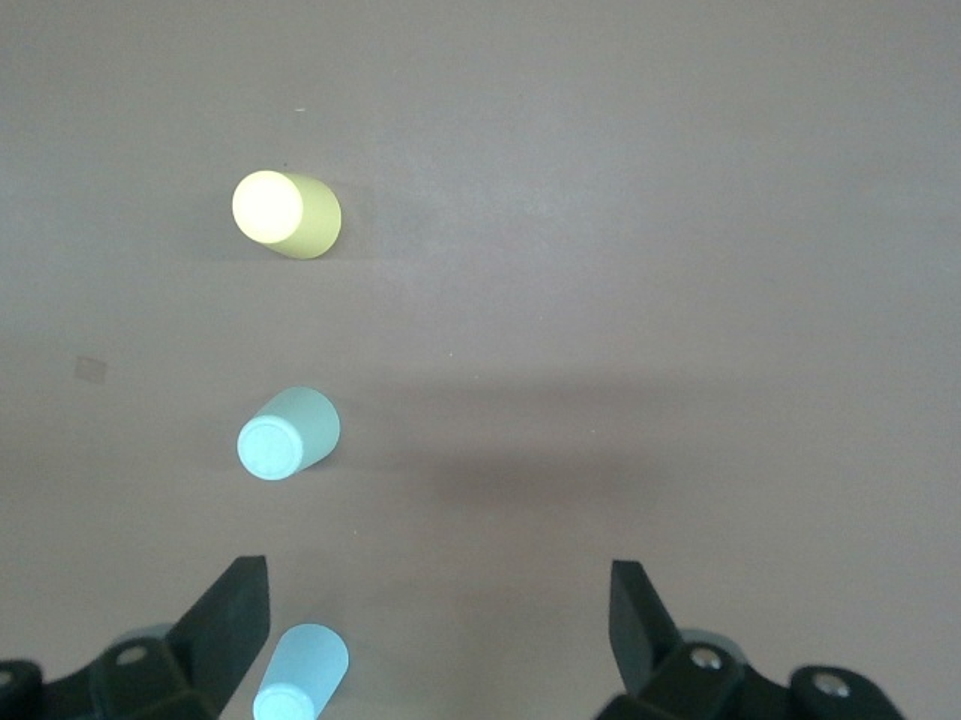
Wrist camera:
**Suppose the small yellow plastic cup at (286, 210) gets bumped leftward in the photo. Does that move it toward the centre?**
no

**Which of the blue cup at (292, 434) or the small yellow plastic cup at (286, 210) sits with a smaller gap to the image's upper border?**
the small yellow plastic cup

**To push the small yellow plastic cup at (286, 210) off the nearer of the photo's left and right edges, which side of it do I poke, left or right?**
right

